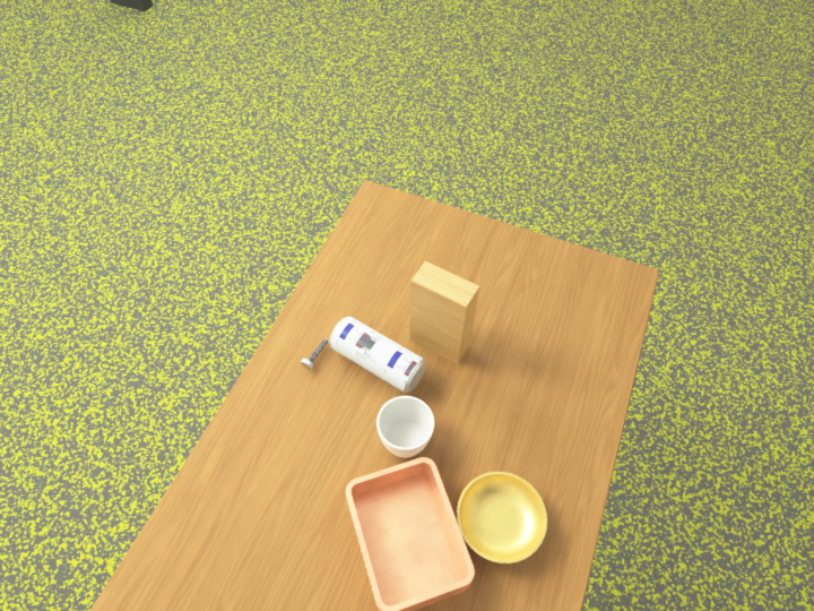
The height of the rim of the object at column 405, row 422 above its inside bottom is 50 millimetres.
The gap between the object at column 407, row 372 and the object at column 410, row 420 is 24 millimetres.
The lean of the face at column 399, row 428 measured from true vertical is 89 deg.
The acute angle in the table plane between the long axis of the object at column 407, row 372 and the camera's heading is 57 deg.
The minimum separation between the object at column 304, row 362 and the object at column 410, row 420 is 134 millimetres.
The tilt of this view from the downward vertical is 34 deg.
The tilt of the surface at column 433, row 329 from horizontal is 90 deg.
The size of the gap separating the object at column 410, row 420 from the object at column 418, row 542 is 11 millimetres.
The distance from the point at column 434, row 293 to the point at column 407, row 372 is 118 millimetres.
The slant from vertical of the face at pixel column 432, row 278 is 90 deg.
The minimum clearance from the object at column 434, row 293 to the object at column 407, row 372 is 31 millimetres.
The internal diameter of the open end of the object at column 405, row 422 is 68 millimetres.
